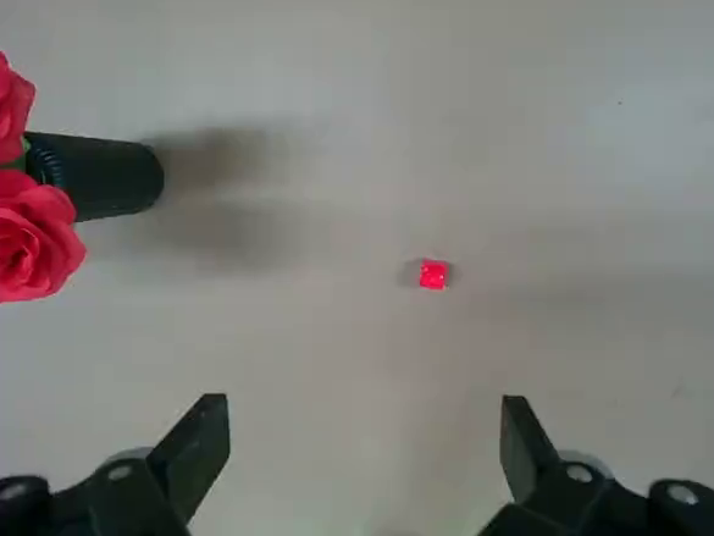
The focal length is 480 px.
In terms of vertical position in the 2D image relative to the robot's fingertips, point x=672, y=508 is further down.
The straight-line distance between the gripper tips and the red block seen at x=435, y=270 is 17.6 inches.
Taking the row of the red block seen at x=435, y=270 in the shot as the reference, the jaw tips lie below it.
